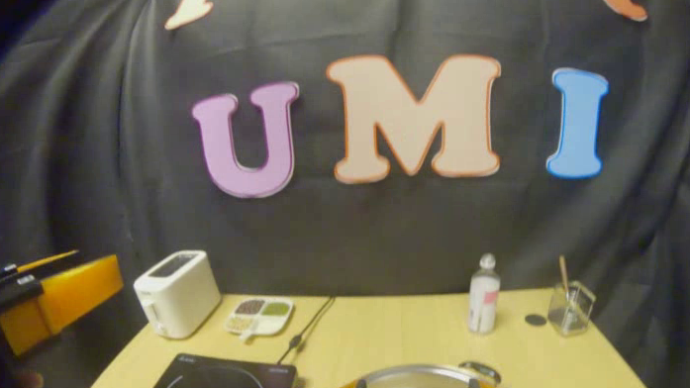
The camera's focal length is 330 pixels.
Question: whats closer to the camera the stick at x=563, y=274 or the point at x=308, y=276
Answer in JSON.
Answer: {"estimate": "stick at x=563, y=274"}

Question: Say the depth of the white toaster at x=178, y=292. [m] Answer in JSON.
Answer: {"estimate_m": 0.643}

Question: How far into the scene is the wooden table at x=397, y=334, counting from the camera? [m] Answer in JSON.
Answer: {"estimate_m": 0.623}

Question: Now find how far the white toaster at x=178, y=292 is from the stick at x=563, y=274. [m] Answer in JSON.
Answer: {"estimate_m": 0.903}

Question: Estimate how far the divided dish at x=258, y=317 lies from the small bottle at x=484, y=293 in the physical scene. [m] Answer in JSON.
Answer: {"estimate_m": 0.539}

Question: The point at x=174, y=215 or the small bottle at x=484, y=293: which one is nearer the camera? Answer in JSON.
Answer: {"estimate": "small bottle at x=484, y=293"}

Question: At what distance from the camera does the divided dish at x=258, y=317 appear? [m] Answer in JSON.
Answer: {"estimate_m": 0.714}

